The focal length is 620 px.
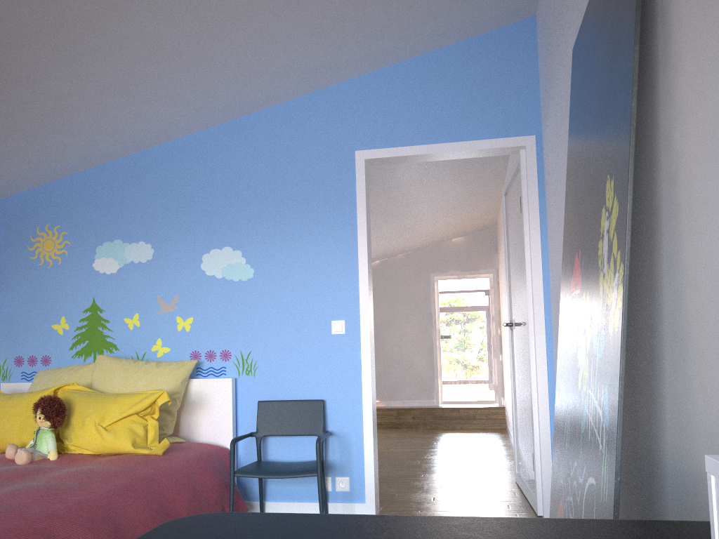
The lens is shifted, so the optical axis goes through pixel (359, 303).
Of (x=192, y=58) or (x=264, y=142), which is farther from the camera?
(x=264, y=142)

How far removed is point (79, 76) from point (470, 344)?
782cm

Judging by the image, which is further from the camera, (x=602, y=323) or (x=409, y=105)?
(x=409, y=105)

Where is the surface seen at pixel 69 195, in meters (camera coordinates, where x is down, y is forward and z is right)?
(-0.70, 4.02, -1.87)

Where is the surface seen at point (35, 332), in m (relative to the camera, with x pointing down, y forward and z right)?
(0.18, 4.00, -2.09)

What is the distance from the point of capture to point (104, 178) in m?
3.98

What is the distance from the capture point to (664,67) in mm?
1327

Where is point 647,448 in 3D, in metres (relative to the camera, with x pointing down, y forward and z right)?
(0.37, 1.59, 0.74)

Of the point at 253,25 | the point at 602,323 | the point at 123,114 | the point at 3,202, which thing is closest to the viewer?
the point at 602,323

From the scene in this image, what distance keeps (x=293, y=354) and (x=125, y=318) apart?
112 cm

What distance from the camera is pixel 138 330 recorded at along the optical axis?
3.87 metres

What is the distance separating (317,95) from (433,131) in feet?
2.45

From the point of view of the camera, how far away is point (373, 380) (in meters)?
3.66

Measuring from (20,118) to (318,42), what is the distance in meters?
1.60

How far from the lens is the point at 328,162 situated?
146 inches

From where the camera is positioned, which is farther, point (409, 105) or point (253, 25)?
point (409, 105)

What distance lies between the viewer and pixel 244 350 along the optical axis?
374 centimetres

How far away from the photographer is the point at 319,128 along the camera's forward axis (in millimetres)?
3742

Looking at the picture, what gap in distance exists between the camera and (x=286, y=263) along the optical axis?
3725 millimetres

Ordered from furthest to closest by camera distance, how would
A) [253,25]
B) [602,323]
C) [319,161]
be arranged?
[319,161] → [253,25] → [602,323]

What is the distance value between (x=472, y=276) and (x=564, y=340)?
807 cm

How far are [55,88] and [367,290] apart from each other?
1.91m

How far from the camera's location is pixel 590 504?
1.45 metres
